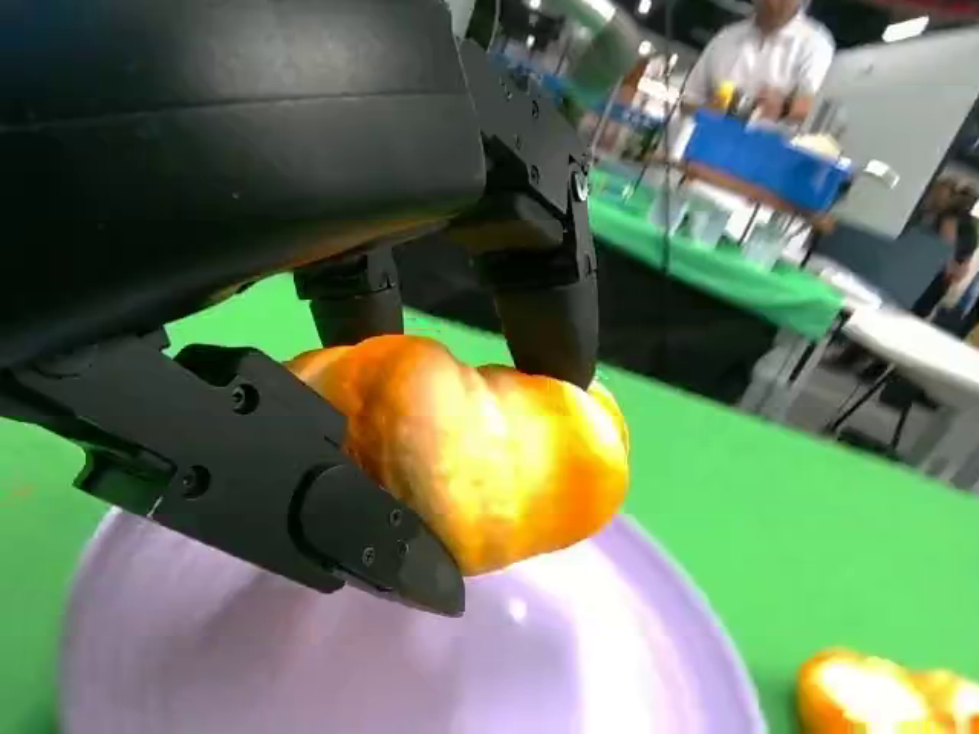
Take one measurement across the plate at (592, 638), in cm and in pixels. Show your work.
Actual size ≈ 19.3 cm
Opposite edges: (66, 622), (716, 622)
Size in the image = 716 − 66 = 650 px
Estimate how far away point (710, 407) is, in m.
0.51
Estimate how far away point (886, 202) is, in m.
1.10
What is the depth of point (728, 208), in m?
0.86
